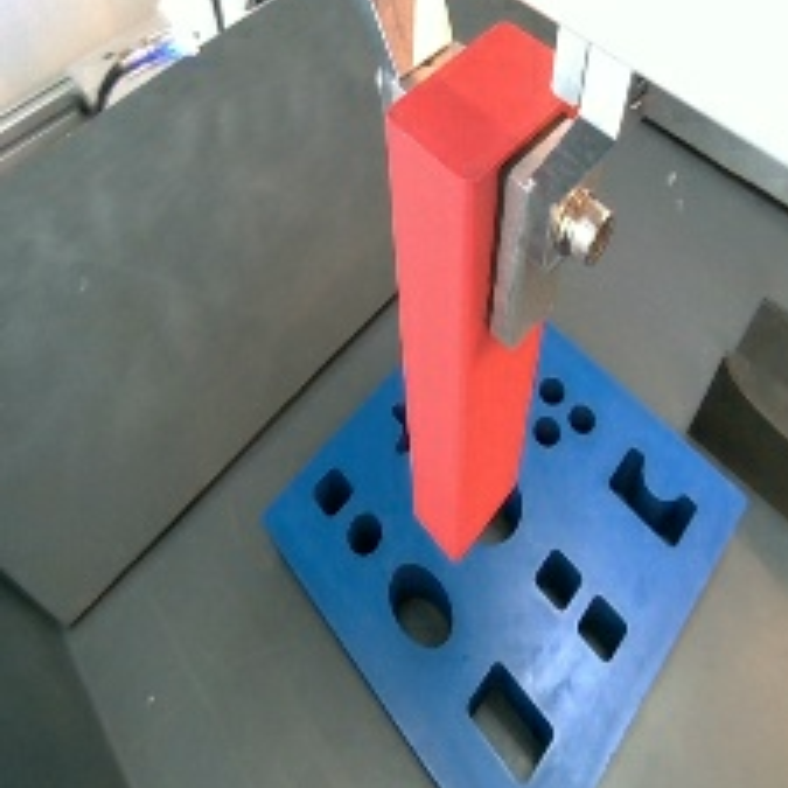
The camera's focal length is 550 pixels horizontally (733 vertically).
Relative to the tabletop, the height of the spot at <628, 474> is three centimetres.
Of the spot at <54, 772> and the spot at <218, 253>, the spot at <218, 253> is higher.
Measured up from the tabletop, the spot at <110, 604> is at zero centimetres.
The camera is thirty-nine centimetres above the tabletop.
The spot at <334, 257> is six centimetres above the tabletop.
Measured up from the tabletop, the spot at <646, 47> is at thirty-four centimetres.
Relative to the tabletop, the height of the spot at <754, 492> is zero centimetres.
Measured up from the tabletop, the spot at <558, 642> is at five centimetres.
